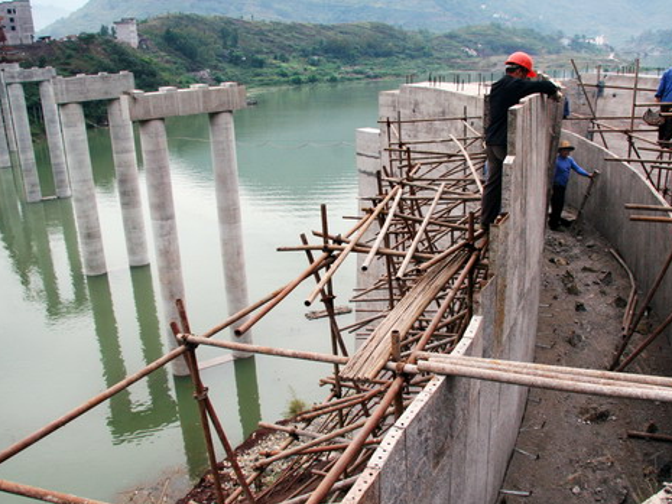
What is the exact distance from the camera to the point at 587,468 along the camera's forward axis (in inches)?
289

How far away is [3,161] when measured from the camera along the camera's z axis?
42102mm

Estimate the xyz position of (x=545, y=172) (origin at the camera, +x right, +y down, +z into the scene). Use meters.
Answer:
(2.93, -1.11, 9.36)

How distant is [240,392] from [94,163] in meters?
32.4

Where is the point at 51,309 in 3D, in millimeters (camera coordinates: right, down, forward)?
(-8750, 1778, 21117)

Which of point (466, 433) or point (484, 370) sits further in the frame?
point (466, 433)

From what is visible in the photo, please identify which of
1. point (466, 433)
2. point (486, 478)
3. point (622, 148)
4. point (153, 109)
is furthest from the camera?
point (622, 148)

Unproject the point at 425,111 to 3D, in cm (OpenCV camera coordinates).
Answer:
(223, -349, 1675)

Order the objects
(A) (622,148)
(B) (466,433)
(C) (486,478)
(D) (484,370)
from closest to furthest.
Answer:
(D) (484,370), (B) (466,433), (C) (486,478), (A) (622,148)

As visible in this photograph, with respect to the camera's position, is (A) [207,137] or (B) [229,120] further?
(A) [207,137]

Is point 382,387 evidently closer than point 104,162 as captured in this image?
Yes

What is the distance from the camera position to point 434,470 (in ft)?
16.5

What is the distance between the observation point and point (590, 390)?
369cm

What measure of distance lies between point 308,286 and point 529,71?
13.7 m

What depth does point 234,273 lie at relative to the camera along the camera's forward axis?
1724 centimetres

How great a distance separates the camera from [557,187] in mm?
13385

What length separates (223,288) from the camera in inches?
838

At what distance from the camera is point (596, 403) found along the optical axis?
844 cm

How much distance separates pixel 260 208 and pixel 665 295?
74.8 feet

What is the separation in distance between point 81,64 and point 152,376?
1989 inches

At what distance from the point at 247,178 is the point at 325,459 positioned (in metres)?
28.4

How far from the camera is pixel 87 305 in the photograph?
21426 mm

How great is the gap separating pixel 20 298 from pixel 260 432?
12291 millimetres
